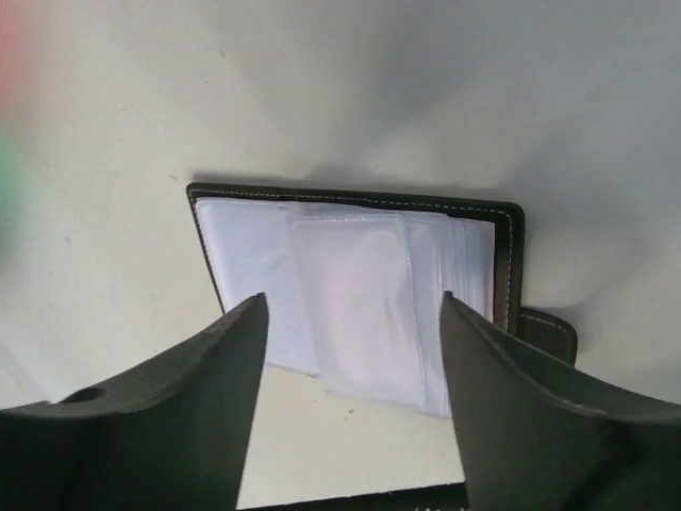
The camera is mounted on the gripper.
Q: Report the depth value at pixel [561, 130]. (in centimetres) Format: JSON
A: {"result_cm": 13}
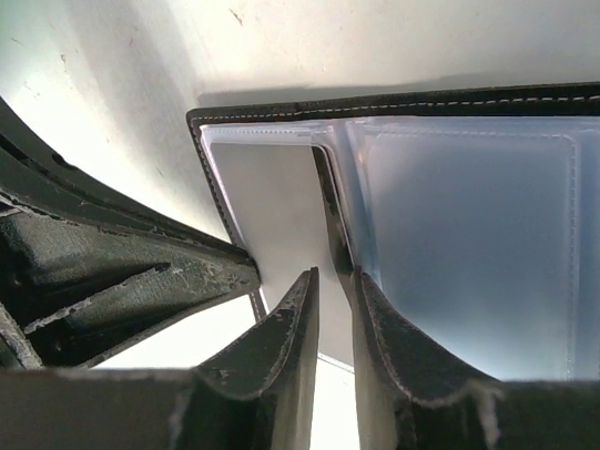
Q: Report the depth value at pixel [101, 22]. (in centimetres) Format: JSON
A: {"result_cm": 21}
